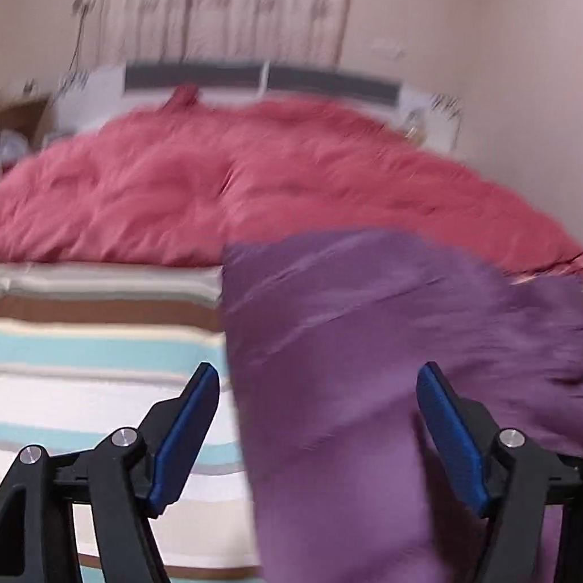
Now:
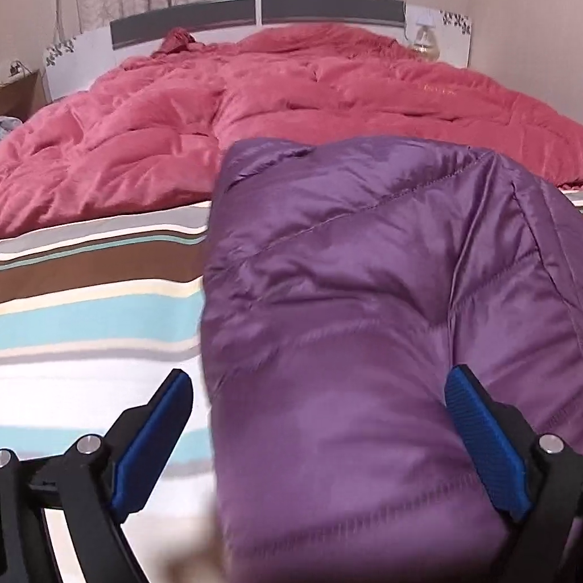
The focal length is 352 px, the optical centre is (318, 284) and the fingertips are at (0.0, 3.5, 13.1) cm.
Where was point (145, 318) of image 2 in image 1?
[177, 358]
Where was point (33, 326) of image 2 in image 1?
[73, 351]
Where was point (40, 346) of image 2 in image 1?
[85, 368]
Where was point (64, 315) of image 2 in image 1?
[103, 347]
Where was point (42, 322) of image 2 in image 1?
[85, 349]
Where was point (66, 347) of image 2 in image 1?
[110, 372]
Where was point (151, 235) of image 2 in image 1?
[177, 296]
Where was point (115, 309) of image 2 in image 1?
[150, 348]
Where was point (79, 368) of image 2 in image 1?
[118, 389]
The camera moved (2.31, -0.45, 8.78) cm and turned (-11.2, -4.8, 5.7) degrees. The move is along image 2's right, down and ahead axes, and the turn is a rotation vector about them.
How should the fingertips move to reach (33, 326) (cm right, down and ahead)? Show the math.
Same point in image 1: (73, 351)
Lens distortion: too large to triangulate
Depth ≈ 19.7 cm
Right of the camera ≈ -21.3 cm
Down from the camera ≈ 3.1 cm
Offset = (right, down, depth) − fingertips = (-21.3, 3.1, 19.7) − (0.0, 3.5, 13.1) = (-21.3, -0.4, 6.6) cm
Between the fingers? no
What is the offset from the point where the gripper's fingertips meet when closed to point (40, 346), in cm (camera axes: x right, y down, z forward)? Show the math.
Same point in image 1: (85, 368)
Lens distortion: too large to triangulate
Depth ≈ 18.5 cm
Right of the camera ≈ -19.3 cm
Down from the camera ≈ 4.3 cm
Offset = (right, down, depth) − fingertips = (-19.3, 4.3, 18.5) − (0.0, 3.5, 13.1) = (-19.3, 0.8, 5.4) cm
Between the fingers? no
